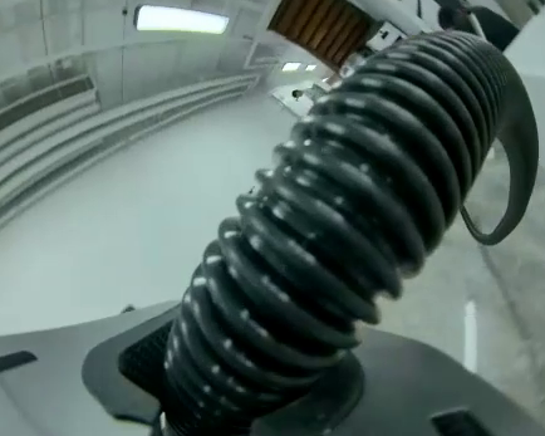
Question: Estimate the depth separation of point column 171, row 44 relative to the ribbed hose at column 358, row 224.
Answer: 141 cm

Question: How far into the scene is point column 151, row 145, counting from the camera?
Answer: 185 cm

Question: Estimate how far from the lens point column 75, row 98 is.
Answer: 82 cm

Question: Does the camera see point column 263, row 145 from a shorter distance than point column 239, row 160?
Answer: no

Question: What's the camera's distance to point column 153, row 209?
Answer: 160 cm

